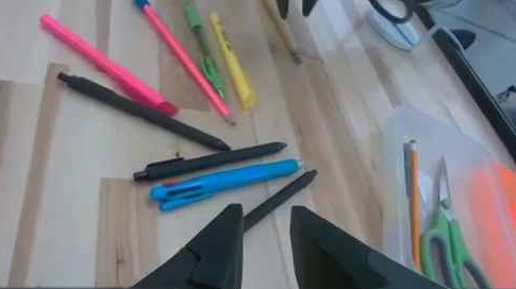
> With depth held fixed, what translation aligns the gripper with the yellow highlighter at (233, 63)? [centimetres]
1.3 cm left, then 2.2 cm up
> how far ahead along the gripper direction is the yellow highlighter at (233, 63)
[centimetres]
26.9 cm
